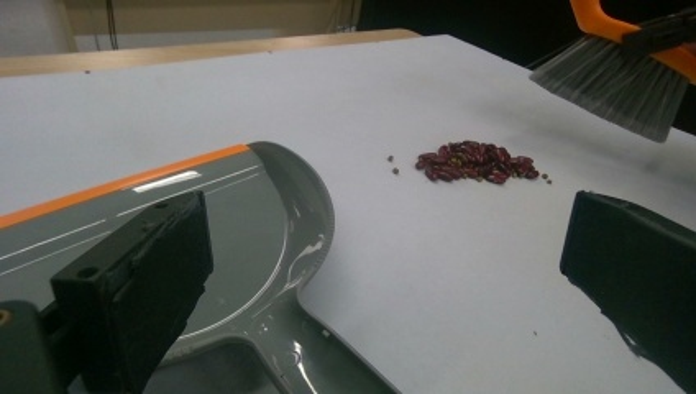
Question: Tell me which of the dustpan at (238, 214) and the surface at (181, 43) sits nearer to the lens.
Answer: It looks like the dustpan at (238, 214) is nearer.

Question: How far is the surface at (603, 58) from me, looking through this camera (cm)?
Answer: The depth is 32.4 centimeters.

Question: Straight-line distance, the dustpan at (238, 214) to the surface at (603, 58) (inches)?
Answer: Approximately 13.8 inches.

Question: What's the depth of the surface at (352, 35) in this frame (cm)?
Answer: 62.5 centimeters.

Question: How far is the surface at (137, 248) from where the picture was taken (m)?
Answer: I'd estimate 0.062 meters.

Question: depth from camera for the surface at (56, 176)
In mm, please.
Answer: That's 217 millimeters.

